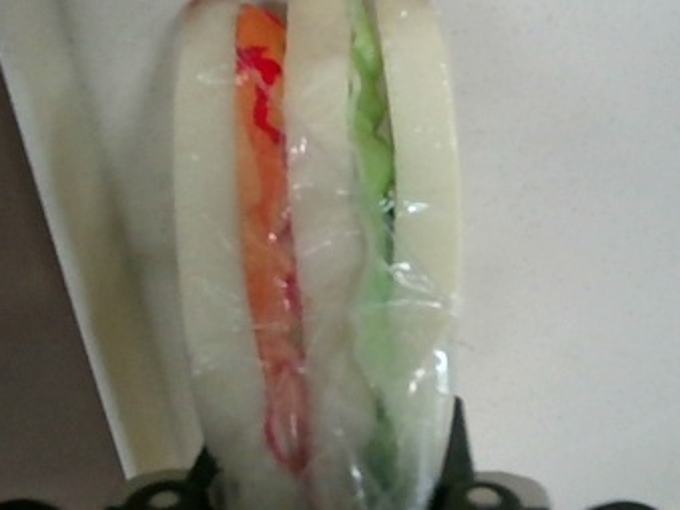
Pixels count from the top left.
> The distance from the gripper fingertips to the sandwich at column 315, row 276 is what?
around 59 mm
